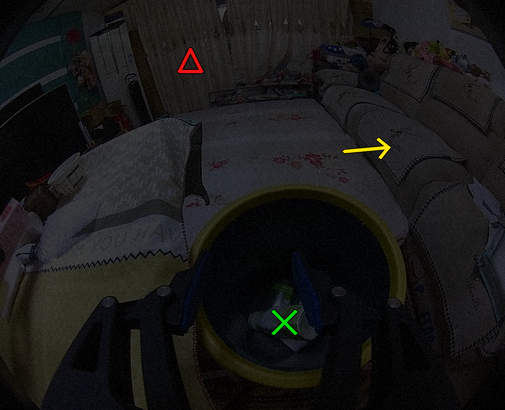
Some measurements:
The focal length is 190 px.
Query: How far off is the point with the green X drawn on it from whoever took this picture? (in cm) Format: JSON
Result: {"value_cm": 23.9}
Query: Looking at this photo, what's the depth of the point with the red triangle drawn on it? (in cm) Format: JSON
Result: {"value_cm": 196.3}
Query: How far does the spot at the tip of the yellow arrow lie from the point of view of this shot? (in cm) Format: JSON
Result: {"value_cm": 75.4}
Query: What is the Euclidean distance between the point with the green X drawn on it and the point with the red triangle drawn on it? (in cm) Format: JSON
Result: {"value_cm": 285.1}
